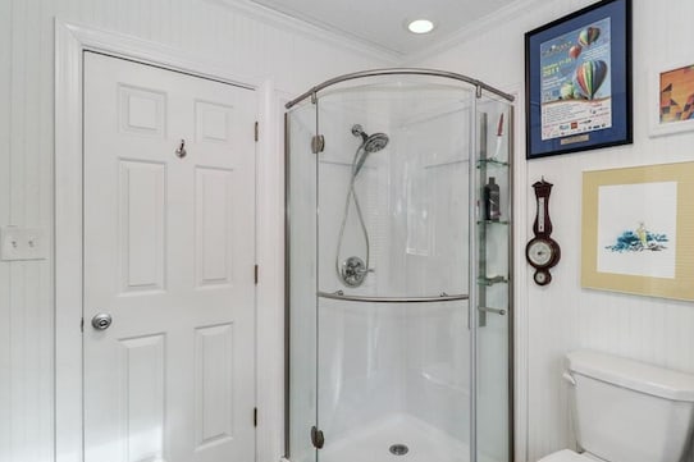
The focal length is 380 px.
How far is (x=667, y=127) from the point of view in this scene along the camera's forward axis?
55.3 inches

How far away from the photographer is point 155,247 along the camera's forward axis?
5.81ft

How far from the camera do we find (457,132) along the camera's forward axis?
1.81 m

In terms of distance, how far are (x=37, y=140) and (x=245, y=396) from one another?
1449 millimetres

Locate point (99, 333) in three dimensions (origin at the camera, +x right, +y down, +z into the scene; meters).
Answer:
(-1.03, 0.43, 1.65)

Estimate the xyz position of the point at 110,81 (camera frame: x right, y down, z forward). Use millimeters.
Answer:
(-993, -632, 1666)

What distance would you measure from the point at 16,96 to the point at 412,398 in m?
2.22

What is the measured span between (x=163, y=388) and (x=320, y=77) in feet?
5.98

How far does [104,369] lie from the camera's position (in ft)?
5.45

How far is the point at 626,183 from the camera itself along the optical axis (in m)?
1.52

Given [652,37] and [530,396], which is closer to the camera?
[652,37]

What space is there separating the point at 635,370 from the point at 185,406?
6.35 ft

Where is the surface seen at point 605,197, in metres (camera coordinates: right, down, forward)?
(1.12, -0.14, 1.59)

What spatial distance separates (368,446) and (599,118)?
1.97m

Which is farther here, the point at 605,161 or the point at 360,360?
the point at 360,360

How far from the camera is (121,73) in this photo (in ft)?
5.53

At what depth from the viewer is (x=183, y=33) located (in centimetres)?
182

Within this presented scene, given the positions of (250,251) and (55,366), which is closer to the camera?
(55,366)

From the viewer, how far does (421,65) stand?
97.5 inches

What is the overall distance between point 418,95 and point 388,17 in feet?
1.79

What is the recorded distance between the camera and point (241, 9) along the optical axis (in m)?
1.96
